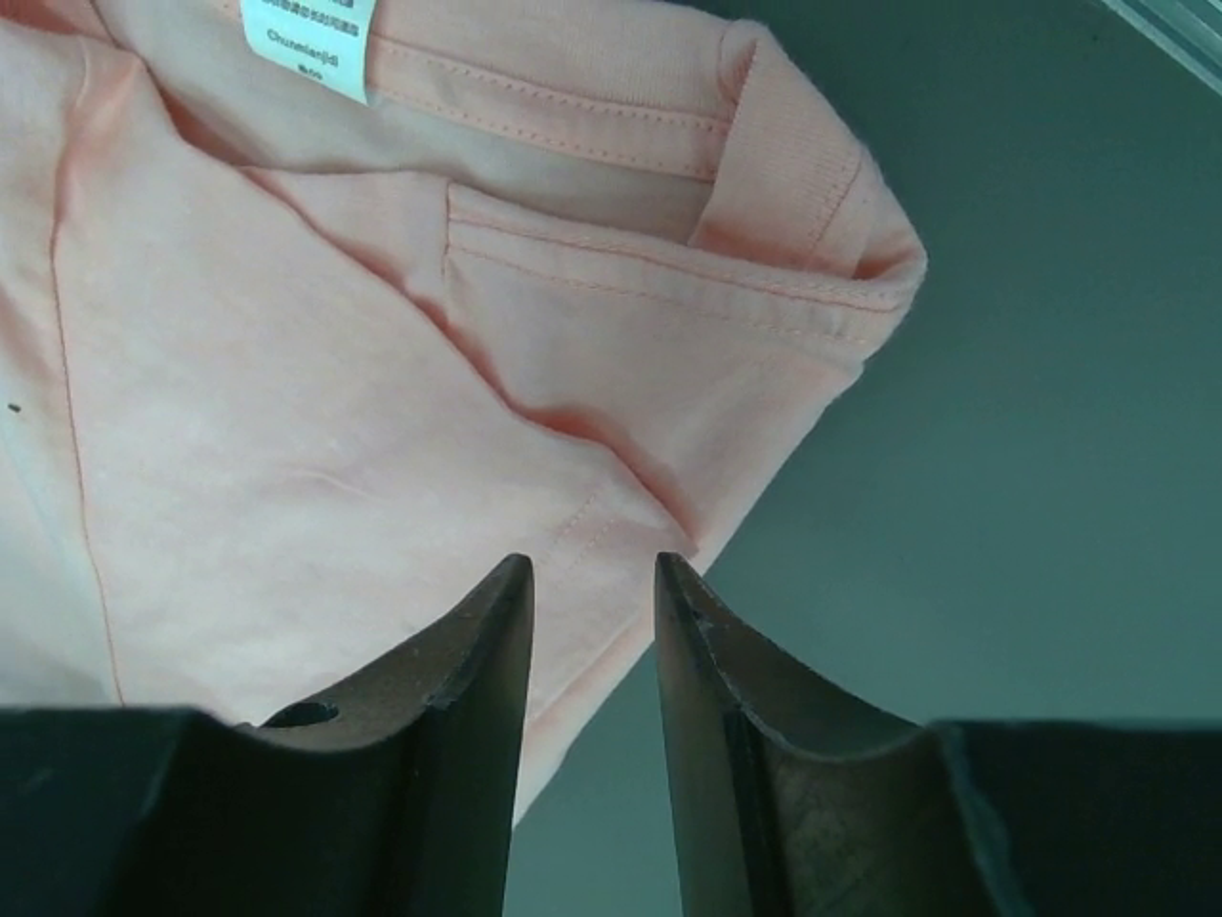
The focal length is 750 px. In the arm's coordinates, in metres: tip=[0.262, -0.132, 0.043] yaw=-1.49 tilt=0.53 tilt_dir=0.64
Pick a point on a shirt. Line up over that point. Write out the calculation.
Shirt: pixel (287, 383)
Spot straight below the gripper: (625, 510)
Gap right in the picture ≈ -0.085 m
Gap up in the picture ≈ 0.022 m
Picture right, in the arm's axes = (cos(yaw), sin(yaw)) = (cos(-1.49), sin(-1.49)) = (0.081, -0.997)
Picture up, in the arm's axes = (-sin(yaw), cos(yaw)) = (0.997, 0.081)
Move = gap right × picture right + gap up × picture up = -0.085 × (0.081, -0.997) + 0.022 × (0.997, 0.081) = (0.015, 0.087) m
Target = tip + move = (0.262, -0.132) + (0.015, 0.087) = (0.277, -0.045) m
Length of the move = √(0.015² + 0.087²) = 0.088 m
Lined up already (within 0.02 m)? 0.088 ≥ 0.02, so no
